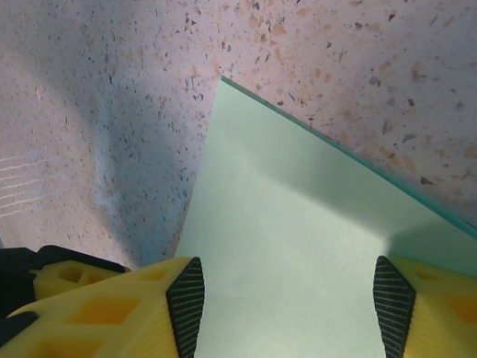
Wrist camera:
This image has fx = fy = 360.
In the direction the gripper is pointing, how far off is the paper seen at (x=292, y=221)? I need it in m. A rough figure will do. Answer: 0.02 m
